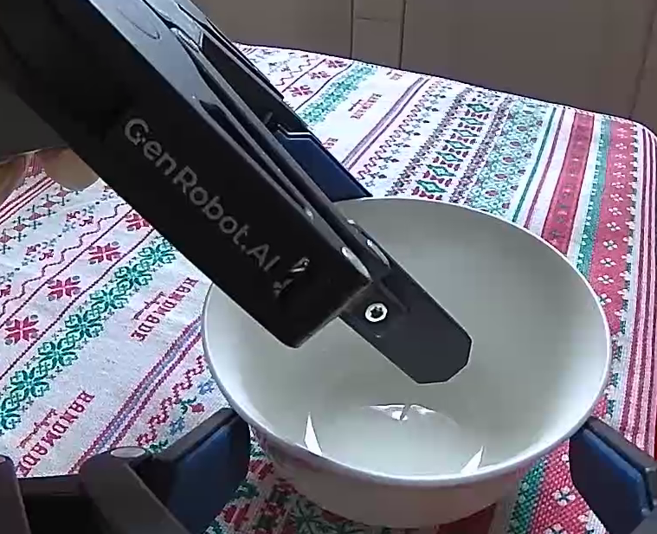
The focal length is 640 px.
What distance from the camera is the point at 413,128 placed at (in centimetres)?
38.4

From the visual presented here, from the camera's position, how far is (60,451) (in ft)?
0.65

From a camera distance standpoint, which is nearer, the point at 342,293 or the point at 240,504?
the point at 342,293

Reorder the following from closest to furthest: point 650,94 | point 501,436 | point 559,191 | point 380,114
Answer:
point 501,436
point 559,191
point 380,114
point 650,94

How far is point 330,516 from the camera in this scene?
0.590 ft

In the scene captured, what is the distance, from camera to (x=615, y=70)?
2.906 ft

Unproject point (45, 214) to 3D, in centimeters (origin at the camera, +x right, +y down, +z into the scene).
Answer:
(-14.8, -2.7, 31.2)

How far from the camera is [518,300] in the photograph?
0.18 meters

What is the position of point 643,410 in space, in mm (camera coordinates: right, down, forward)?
(114, 53, 211)

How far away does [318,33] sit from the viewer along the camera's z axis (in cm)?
104.5

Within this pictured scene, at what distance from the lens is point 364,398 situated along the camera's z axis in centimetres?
18.0

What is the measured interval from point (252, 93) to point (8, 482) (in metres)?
0.14

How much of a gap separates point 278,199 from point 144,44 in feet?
0.11

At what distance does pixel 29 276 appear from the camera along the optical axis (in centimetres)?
27.2

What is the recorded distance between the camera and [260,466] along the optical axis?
0.604 feet

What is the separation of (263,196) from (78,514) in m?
0.06

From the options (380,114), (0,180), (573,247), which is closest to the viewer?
(0,180)

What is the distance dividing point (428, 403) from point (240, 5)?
40.62 inches

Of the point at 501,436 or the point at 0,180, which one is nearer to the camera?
the point at 0,180

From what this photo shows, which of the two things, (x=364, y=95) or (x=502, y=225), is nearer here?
(x=502, y=225)

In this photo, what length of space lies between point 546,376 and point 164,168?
0.370ft

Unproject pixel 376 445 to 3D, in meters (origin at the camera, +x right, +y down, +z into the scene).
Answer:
(0.012, 0.048, 0.170)

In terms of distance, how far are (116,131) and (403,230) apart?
112mm
